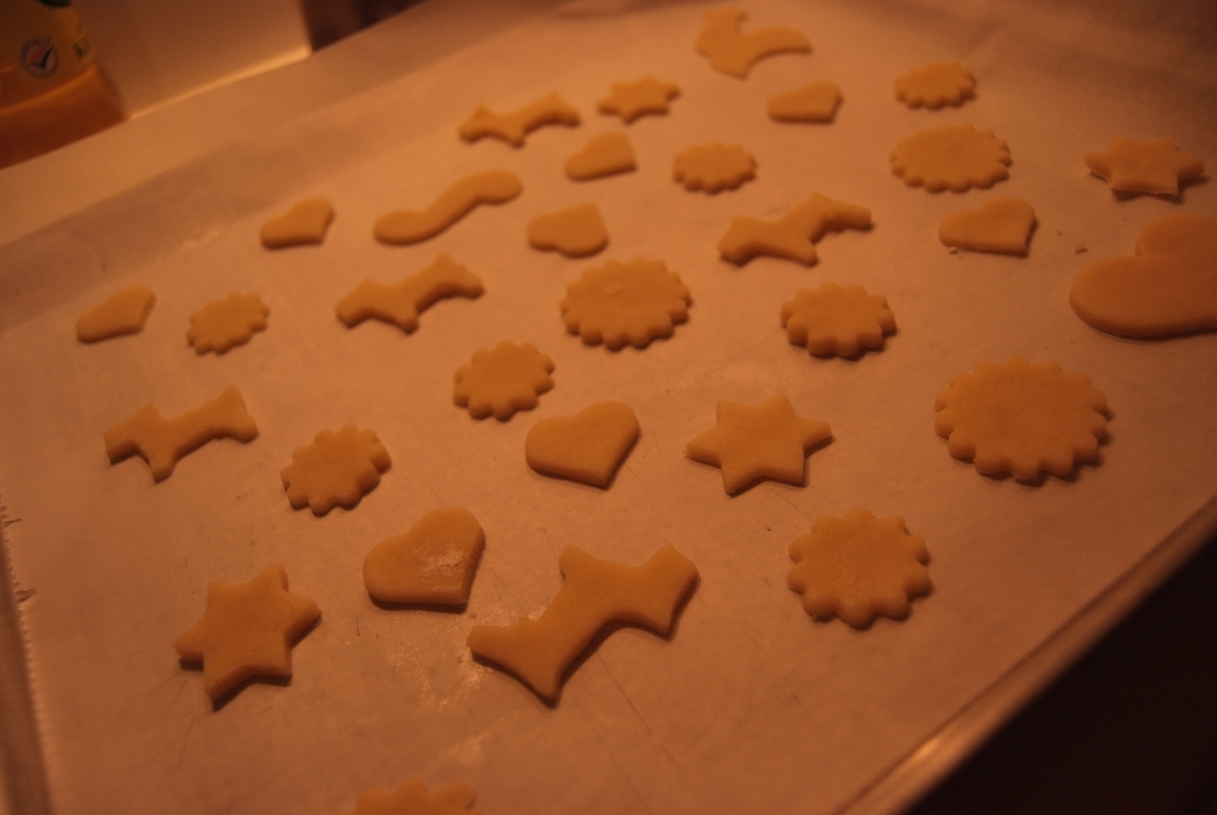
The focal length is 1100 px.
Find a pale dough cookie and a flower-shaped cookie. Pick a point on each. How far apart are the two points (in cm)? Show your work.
Pale dough cookie: at (586, 614), depth ≈ 30.5 cm
Flower-shaped cookie: at (1021, 418), depth ≈ 32.5 cm
Gap in the image plane ≈ 14.0 cm
Depth gap = 32.5 - 30.5 = 2.0 cm
Total distance = √(gap in the image plane² + depth gap²) = √(14.0² + 2.0²) = 14.1 cm
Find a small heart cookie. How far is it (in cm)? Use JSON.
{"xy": [583, 442], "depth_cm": 34.5}
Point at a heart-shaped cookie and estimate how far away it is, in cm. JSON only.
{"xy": [427, 561], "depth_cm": 32.4}
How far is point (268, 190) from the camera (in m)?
0.47
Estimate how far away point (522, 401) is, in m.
0.37
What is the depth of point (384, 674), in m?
0.31
